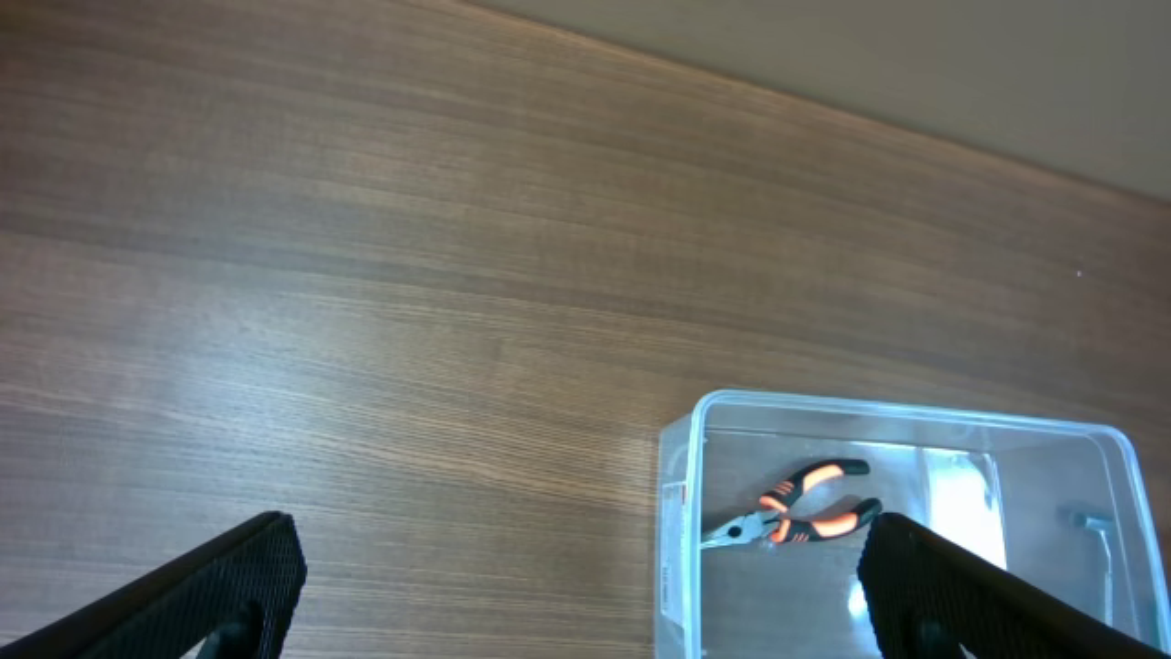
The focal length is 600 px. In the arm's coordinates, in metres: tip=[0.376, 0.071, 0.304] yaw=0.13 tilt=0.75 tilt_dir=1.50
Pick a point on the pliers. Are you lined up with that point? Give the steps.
Pliers: pixel (765, 522)
Going straight down, the gripper lands at: (497, 510)
Error right in the picture ≈ 0.187 m
Error up in the picture ≈ -0.007 m
Picture right, in the arm's axes = (cos(yaw), sin(yaw)) = (cos(0.13), sin(0.13)) = (0.992, 0.130)
Picture up, in the arm's axes = (-sin(yaw), cos(yaw)) = (-0.130, 0.992)
Move = error right × picture right + error up × picture up = 0.187 × (0.992, 0.130) + (-0.007) × (-0.130, 0.992) = (0.186, 0.017) m
New position = tip + move = (0.376, 0.071) + (0.186, 0.017) = (0.562, 0.088) m
Distance to move = √(0.186² + 0.017²) = 0.187 m
Lined up (within 0.02 m)? 0.187 ≥ 0.02, so no
